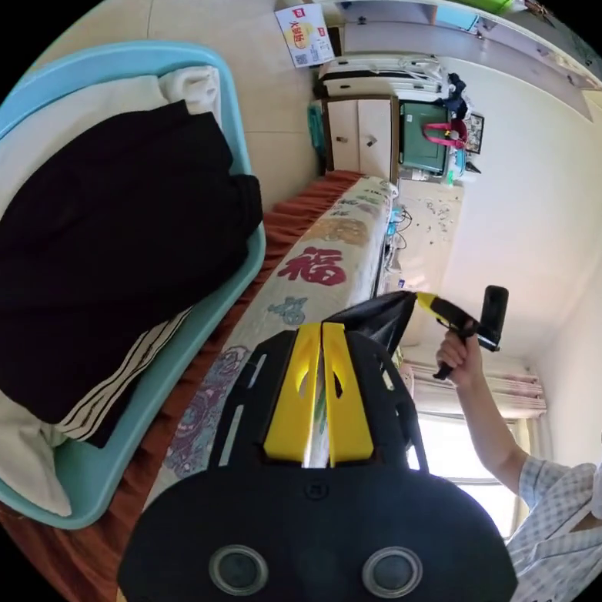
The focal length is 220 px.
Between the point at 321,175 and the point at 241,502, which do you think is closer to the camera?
the point at 241,502

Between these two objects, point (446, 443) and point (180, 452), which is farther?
point (446, 443)

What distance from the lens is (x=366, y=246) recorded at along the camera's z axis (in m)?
0.500

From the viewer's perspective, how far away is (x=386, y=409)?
0.066 m

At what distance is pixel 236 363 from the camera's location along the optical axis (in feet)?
0.813

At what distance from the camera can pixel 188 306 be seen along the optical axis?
0.264 m

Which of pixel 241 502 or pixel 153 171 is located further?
pixel 153 171

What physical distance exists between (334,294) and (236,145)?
281 mm

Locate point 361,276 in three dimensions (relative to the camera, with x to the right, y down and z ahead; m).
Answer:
(0.124, -0.051, 0.433)

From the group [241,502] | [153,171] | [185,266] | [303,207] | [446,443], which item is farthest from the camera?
[446,443]

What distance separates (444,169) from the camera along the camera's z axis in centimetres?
108.7

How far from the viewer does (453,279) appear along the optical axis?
184.0cm

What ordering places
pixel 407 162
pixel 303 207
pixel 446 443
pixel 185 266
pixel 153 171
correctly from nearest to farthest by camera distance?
pixel 153 171 → pixel 185 266 → pixel 303 207 → pixel 407 162 → pixel 446 443

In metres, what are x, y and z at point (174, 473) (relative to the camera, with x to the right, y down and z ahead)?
(-0.133, 0.166, 0.151)

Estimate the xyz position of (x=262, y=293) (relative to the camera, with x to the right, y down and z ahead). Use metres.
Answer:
(-0.065, -0.013, 0.358)

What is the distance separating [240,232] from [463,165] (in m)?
1.657

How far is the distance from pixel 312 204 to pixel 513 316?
259.1 centimetres

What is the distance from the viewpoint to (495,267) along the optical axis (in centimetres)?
156.4

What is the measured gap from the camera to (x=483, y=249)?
153.9 cm

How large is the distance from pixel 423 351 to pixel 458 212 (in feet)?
5.658

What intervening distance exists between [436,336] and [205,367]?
9.140 ft

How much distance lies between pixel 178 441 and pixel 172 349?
127mm

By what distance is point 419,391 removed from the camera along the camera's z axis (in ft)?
6.502
